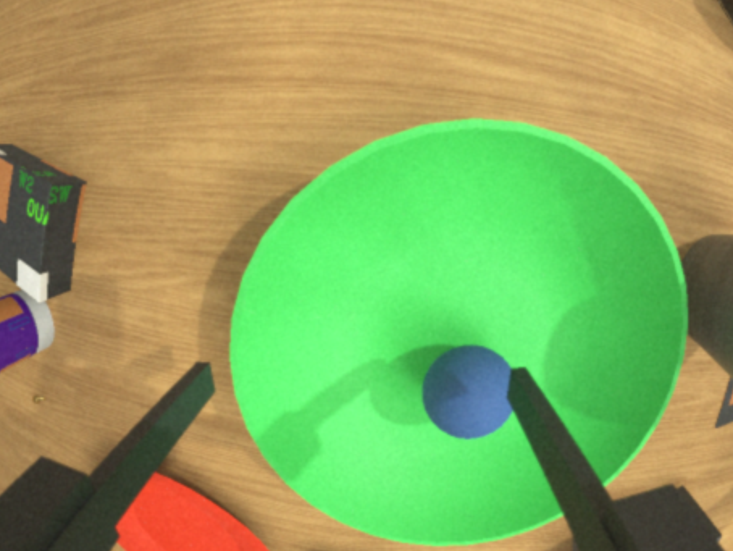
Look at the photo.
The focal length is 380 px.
> At what distance from the camera does the spot at pixel [5, 185] appear?
1: 5.8 inches 2: 3.0 inches
1
> i need the depth for the ball at [467, 391]
1: 5.2 inches 2: 10.5 inches
1
> which one closer to camera, the bowl at [436, 281] or the plate at [197, 545]?
1: the plate 2: the bowl
2
